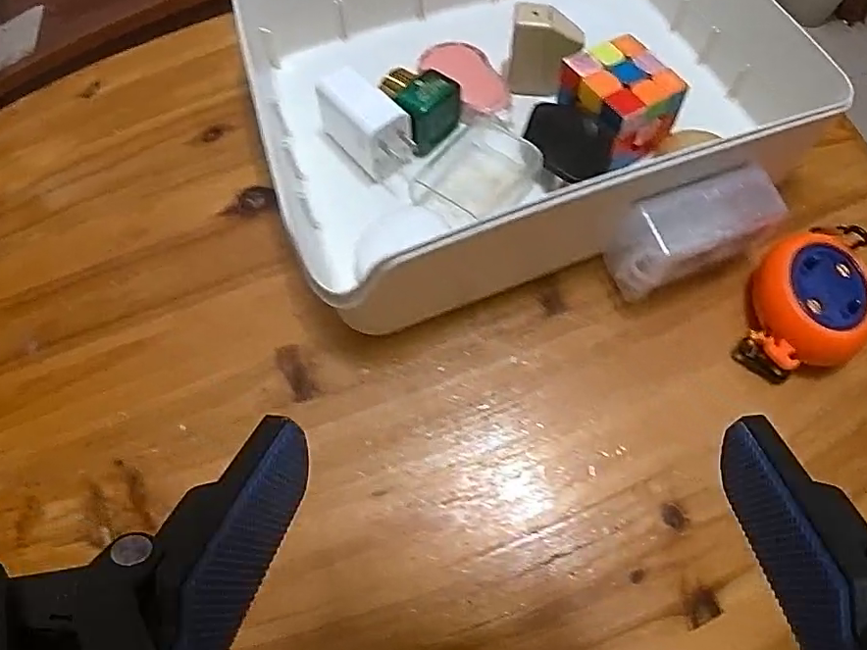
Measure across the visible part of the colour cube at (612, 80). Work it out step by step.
Real span ≈ 6.8 cm
Edge pixels: (586, 49), (661, 139)
Span in the image = sqrt((661 - 586)^2 + (139 - 49)^2) = 117 px
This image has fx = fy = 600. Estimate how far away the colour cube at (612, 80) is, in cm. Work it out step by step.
Depth = focal length * real span / span in the image = 600 * 6.8 / 117 = 34.9 cm
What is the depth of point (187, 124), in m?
0.356
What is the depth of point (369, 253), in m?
0.310
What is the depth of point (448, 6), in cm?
41.4
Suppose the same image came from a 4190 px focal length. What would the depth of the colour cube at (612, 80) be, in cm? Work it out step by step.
Depth = focal length * real span / span in the image = 4190 * 6.8 / 117 = 243.5 cm
